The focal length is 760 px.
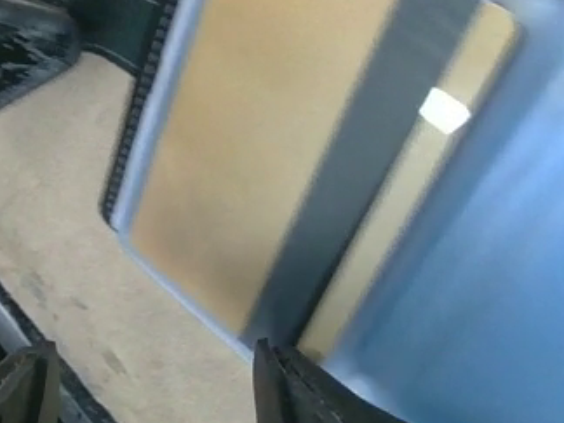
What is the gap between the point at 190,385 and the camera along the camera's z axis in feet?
0.648

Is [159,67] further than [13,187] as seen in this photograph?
No

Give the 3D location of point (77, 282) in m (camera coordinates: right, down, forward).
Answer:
(-0.059, 0.021, 0.212)

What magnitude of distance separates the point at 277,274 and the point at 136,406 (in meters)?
0.083

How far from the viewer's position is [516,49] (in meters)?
0.118

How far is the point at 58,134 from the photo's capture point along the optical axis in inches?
7.82

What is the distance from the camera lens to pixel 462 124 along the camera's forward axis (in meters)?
0.125

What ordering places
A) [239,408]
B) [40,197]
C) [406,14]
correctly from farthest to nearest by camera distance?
1. [40,197]
2. [239,408]
3. [406,14]

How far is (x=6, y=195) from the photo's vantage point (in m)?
0.221

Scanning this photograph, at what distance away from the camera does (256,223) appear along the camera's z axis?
0.504ft

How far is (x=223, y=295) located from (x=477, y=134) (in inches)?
2.58

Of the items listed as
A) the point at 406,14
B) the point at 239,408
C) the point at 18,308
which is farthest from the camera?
the point at 18,308

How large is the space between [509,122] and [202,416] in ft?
0.375

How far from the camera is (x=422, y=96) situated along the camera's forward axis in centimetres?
12.6

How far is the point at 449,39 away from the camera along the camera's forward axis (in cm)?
12.1

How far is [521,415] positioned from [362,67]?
6.6 centimetres

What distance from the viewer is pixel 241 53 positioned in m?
0.143

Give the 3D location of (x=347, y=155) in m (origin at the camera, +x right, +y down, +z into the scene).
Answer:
(0.011, -0.010, 0.137)

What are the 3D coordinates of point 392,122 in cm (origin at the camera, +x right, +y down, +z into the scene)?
(1.8, -1.5, 13.1)

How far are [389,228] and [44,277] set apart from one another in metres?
0.123

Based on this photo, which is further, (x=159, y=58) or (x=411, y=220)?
(x=159, y=58)

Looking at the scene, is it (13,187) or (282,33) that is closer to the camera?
(282,33)
